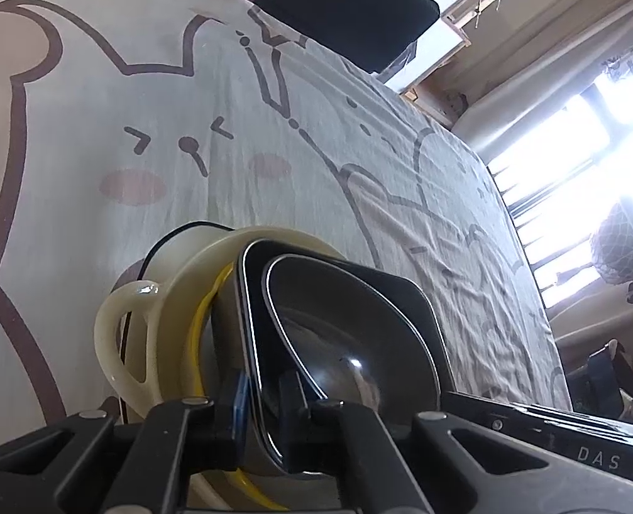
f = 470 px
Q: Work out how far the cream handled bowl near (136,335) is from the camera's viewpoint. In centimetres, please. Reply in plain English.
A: Looks like 18.6 cm.
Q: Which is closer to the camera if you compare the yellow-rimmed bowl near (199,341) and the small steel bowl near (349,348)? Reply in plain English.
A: The yellow-rimmed bowl, I think.
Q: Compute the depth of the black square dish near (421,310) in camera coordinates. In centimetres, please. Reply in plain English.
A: 25.4 cm.
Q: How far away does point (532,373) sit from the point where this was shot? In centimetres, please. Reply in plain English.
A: The depth is 58.9 cm.
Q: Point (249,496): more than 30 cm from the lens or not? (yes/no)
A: No.
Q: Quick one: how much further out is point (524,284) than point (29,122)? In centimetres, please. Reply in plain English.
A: Point (524,284) is 47.0 cm farther back.
